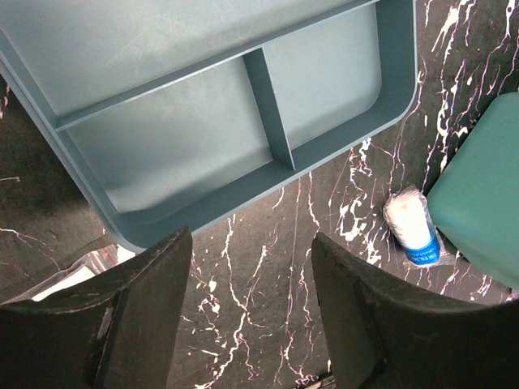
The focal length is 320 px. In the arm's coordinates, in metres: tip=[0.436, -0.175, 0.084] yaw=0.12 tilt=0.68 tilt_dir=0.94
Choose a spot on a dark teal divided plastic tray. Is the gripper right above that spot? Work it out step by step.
Dark teal divided plastic tray: at (203, 155)
Going straight down, the gripper lands at: (215, 205)
Error right in the image ≈ 0.002 m
Error up in the image ≈ 0.024 m
Image right, in the arm's axes = (cos(yaw), sin(yaw)) = (cos(0.12), sin(0.12)) = (0.993, 0.120)
Image up, in the arm's axes = (-sin(yaw), cos(yaw)) = (-0.120, 0.993)
Move = error right × image right + error up × image up = 0.002 × (0.993, 0.120) + 0.024 × (-0.120, 0.993) = (-0.001, 0.024) m
Target = tip + move = (0.436, -0.175) + (-0.001, 0.024) = (0.435, -0.151) m
Distance to move = √((-0.001)² + 0.024²) = 0.024 m
Lined up (within 0.02 m)? 0.024 ≥ 0.02, so no
